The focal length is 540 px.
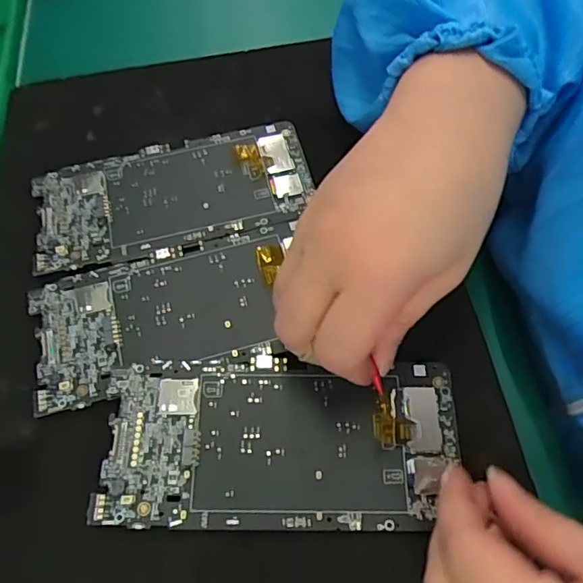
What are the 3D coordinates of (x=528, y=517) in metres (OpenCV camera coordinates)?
(0.086, 0.082, 0.197)

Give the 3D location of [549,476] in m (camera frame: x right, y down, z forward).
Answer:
(0.121, 0.087, 0.254)

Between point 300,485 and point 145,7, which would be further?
point 145,7

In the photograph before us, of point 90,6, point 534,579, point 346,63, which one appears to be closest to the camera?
point 534,579

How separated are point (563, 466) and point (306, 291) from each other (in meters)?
0.153

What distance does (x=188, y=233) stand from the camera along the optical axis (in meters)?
0.297

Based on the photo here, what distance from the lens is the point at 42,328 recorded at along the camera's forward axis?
0.893 feet

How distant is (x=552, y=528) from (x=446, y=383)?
7.6cm

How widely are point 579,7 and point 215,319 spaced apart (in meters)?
0.209

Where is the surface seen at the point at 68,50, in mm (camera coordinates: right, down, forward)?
(-236, -255, 574)

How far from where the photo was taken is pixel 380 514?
0.745 ft

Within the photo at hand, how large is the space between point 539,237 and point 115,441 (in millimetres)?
203

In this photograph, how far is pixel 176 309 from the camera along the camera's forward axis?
275 mm

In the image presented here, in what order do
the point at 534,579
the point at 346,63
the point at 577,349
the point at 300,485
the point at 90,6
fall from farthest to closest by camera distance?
1. the point at 90,6
2. the point at 346,63
3. the point at 300,485
4. the point at 577,349
5. the point at 534,579

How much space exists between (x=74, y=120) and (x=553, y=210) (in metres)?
0.290

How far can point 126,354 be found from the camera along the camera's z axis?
0.868 feet

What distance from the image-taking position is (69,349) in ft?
0.875

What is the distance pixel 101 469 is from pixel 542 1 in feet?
0.907

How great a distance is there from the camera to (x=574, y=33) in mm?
223

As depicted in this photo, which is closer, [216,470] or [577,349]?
[577,349]

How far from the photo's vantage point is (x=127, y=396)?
249mm

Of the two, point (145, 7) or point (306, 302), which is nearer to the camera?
point (306, 302)

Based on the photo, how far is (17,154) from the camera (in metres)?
0.338
